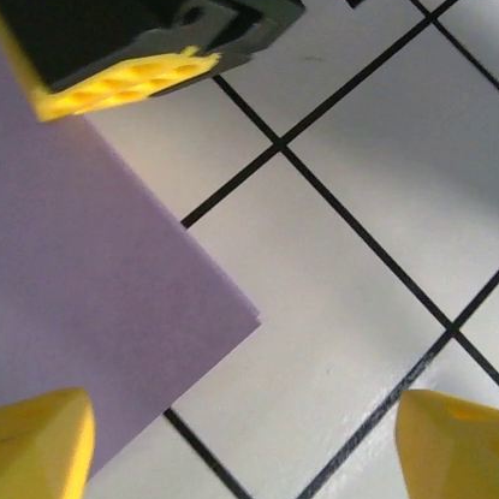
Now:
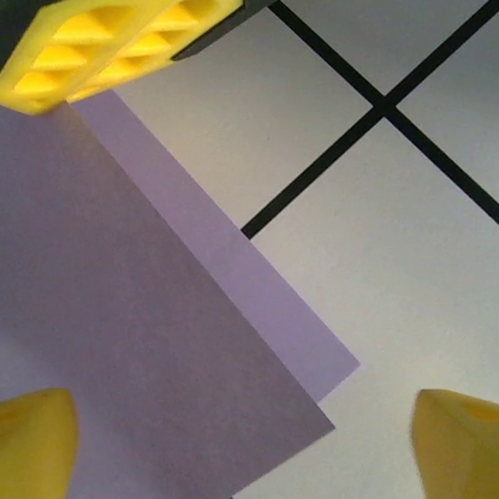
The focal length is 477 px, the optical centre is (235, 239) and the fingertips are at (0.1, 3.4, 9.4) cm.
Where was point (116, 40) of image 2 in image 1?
[138, 80]
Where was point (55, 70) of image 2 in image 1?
[87, 93]
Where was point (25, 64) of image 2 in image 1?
[82, 88]
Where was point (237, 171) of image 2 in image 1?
[178, 179]
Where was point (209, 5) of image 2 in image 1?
[192, 69]
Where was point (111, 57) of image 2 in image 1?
[122, 90]
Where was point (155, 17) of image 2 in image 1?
[165, 71]
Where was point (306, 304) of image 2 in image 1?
[225, 275]
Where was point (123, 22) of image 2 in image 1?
[150, 72]
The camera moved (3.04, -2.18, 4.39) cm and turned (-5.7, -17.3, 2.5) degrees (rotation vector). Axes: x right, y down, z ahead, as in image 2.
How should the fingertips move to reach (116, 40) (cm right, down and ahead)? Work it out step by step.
In image 1: (138, 80)
Lens distortion: small
Without the rotation = (138, 80) rotated by (5.7, 17.3, -2.5) degrees = (275, 30)
Parallax in x = 275 - 116 = 159 px
Pixels from centre = 275 - 235 = 40 px
Depth = (focal length · move right - pixels from centre · move ahead) / parallax = (477 · 3.04 - 40 · 4.39) / 159 = (1450.08 - 175.6) / 159 = 1274.48 / 159 = 8.0 cm
Right of the camera = (x - centre x) · depth / focal length = (116 - 235) · 8.0 / 477 = -2.0 cm
Down from the camera = (y - centre y) · depth / focal length = (40 - 239) · 8.0 / 477 = -3.3 cm
Offset = (right, down, depth) - fingertips = (-2.0, -3.3, 8.0) - (0.1, 3.4, 9.4) = (-2.1, -6.7, -1.4) cm
Is that point where the fingertips would close? no
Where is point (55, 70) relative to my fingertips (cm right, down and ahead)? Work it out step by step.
In image 1: (87, 93)
Lens distortion: small
Without the rotation = (87, 93) rotated by (5.7, 17.3, -2.5) degrees = (226, 51)
Parallax in x = 226 - 55 = 171 px
Pixels from centre = 226 - 235 = -9 px
Depth = (focal length · move right - pixels from centre · move ahead) / parallax = (477 · 3.04 - (-9) · 4.39) / 171 = (1450.08 - (-39.51)) / 171 = 1489.59 / 171 = 8.7 cm
Right of the camera = (x - centre x) · depth / focal length = (55 - 235) · 8.7 / 477 = -3.3 cm
Down from the camera = (y - centre y) · depth / focal length = (70 - 239) · 8.7 / 477 = -3.1 cm
Offset = (right, down, depth) - fingertips = (-3.3, -3.1, 8.7) - (0.1, 3.4, 9.4) = (-3.4, -6.5, -0.7) cm
Is that point where the fingertips would close? no
